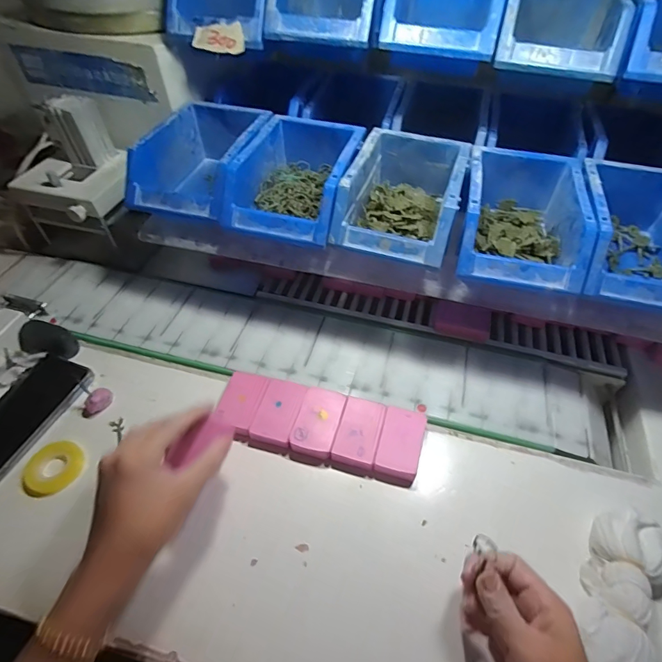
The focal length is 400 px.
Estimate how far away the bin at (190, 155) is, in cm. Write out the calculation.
Edges: (126, 205), (272, 114)
Physical size ≈ 21.6 cm
Size in the image = sqrt((272 - 126)^2 + (205 - 114)^2) = 172 px
Depth = focal length * physical size / size in the image = 400 * 21.6 / 172 = 50.2 cm
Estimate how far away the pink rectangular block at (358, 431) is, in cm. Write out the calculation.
Edges: (366, 400), (348, 472)
Physical size ≈ 7.9 cm
Size in the image = sqrt((366 - 348)^2 + (472 - 400)^2) = 74 px
Depth = focal length * physical size / size in the image = 400 * 7.9 / 74 = 42.7 cm
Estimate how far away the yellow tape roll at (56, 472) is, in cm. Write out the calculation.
Edges: (24, 491), (80, 447)
Physical size ≈ 7.2 cm
Size in the image = sqrt((80 - 24)^2 + (491 - 447)^2) = 71 px
Depth = focal length * physical size / size in the image = 400 * 7.2 / 71 = 40.6 cm
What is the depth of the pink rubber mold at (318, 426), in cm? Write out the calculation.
Edges: (327, 389), (305, 462)
Physical size ≈ 8.1 cm
Size in the image = sqrt((327 - 305)^2 + (462 - 389)^2) = 76 px
Depth = focal length * physical size / size in the image = 400 * 8.1 / 76 = 42.6 cm
